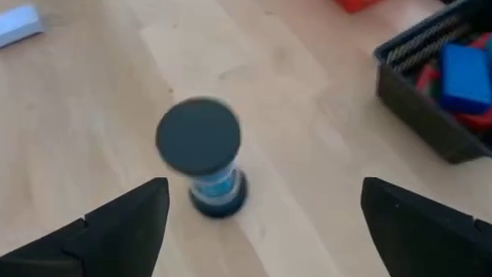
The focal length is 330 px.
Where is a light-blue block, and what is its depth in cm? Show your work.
Pixel: (17, 23)
Edges: (3, 13), (13, 42)
Size in the image = √((13 - 3)² + (42 - 13)²) = 31 px
Actual size ≈ 3.4 cm
Distance = focal length × actual size / size in the image = 330 × 3.4 / 31 = 36.2 cm
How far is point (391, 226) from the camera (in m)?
0.089
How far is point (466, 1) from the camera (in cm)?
27.1
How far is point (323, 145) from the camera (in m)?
0.275
